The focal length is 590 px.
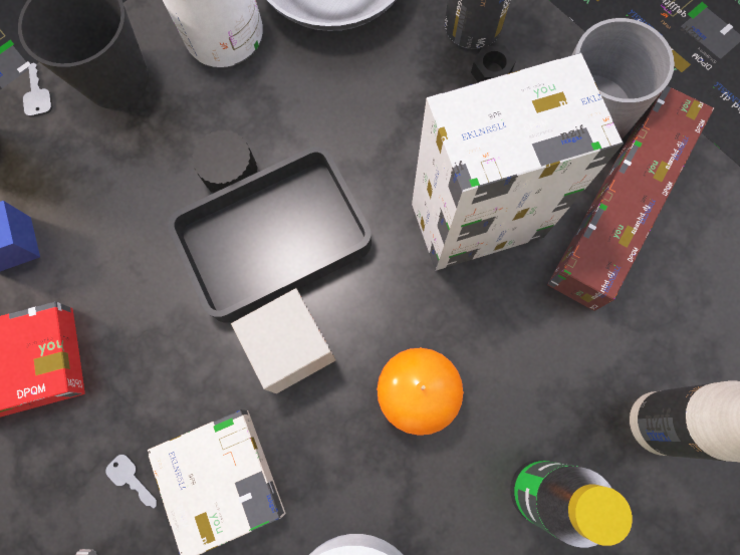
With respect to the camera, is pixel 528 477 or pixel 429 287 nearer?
pixel 528 477

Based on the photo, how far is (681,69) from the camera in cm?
132.9

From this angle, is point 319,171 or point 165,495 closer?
point 165,495

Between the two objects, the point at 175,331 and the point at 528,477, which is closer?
the point at 528,477

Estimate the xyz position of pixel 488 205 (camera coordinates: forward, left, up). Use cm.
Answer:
(36.8, -7.3, 4.5)

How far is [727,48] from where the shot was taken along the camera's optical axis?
1340mm

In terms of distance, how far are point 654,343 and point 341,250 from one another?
0.855 feet

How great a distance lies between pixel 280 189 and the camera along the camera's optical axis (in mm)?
512

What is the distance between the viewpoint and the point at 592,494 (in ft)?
1.073

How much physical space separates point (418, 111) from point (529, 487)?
1.060 feet

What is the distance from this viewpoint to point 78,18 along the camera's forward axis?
1.663 ft

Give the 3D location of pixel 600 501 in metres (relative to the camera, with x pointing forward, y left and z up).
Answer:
(0.326, -0.125, -0.121)

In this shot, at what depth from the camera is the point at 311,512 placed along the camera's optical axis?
0.449 m

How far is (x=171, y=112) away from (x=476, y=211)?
31.5 centimetres

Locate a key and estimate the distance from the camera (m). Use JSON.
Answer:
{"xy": [129, 477], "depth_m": 0.455}

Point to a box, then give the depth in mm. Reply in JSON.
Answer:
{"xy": [215, 484], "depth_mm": 430}

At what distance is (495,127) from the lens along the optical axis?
339 millimetres

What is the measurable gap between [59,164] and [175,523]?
0.325 metres

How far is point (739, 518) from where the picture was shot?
444 millimetres
